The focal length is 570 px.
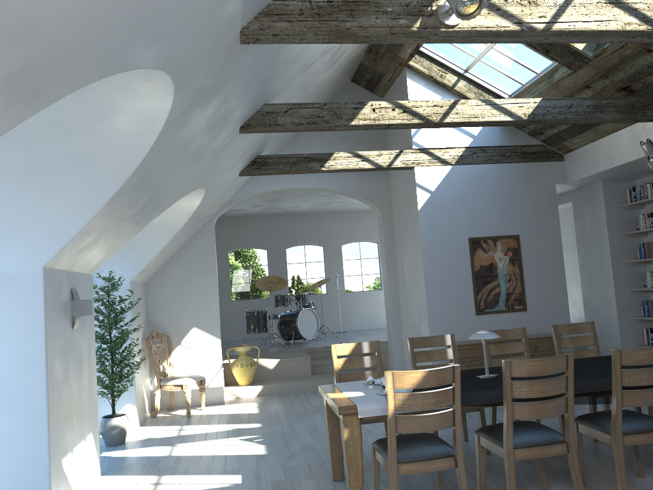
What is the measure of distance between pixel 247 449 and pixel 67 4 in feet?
15.3

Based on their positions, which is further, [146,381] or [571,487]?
[146,381]

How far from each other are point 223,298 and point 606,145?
9.02 metres

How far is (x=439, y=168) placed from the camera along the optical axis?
7.70 meters

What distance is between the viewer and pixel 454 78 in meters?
7.74

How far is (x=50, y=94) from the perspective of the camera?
7.43ft

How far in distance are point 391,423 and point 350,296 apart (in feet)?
34.5

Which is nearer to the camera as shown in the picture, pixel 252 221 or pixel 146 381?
pixel 146 381

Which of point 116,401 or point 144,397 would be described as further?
point 144,397

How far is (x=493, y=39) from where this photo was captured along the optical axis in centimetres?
379

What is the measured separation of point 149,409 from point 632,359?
20.7 ft

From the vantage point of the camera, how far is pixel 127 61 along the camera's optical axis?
2.57 meters

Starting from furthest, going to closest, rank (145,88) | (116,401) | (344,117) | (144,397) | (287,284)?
(287,284), (144,397), (116,401), (344,117), (145,88)

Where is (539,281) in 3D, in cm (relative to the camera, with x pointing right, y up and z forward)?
(292, -50, 777)

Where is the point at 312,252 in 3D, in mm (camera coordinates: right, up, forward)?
(-353, -196, 13932)

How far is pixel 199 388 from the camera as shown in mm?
7823

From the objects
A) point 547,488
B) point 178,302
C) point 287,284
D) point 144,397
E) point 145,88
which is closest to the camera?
point 145,88

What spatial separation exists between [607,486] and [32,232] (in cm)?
436

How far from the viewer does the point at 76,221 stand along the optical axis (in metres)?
3.91

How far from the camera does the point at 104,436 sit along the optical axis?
20.1ft

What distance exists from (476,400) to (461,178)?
4441mm

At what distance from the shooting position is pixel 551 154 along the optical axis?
8.00m

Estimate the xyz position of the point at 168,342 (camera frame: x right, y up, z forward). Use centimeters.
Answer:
(-227, -140, 810)
